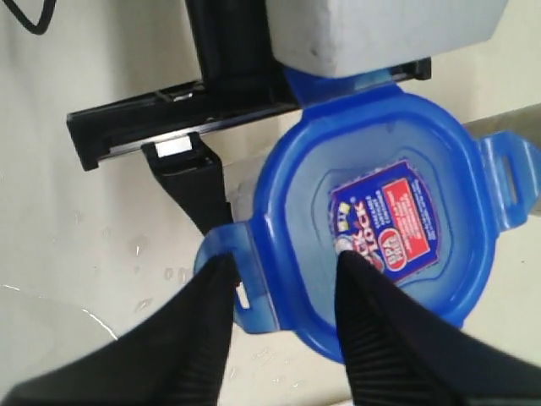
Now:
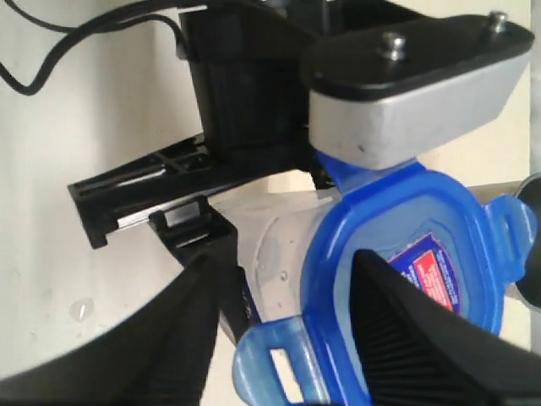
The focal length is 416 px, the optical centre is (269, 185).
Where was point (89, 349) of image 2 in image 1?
on the gripper
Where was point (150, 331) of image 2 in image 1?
on the gripper
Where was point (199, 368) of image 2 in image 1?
on the gripper
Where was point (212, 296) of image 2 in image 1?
on the gripper
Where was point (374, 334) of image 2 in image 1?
on the gripper
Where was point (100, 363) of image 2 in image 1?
on the gripper
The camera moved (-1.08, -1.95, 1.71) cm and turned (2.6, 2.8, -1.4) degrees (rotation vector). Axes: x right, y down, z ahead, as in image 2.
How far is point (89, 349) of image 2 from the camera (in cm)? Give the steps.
Same point in image 1: it moves with the camera, so can't triangulate
Depth ≈ 6.8 cm
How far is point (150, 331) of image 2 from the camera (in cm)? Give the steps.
Same point in image 1: it moves with the camera, so can't triangulate
Depth ≈ 7.5 cm
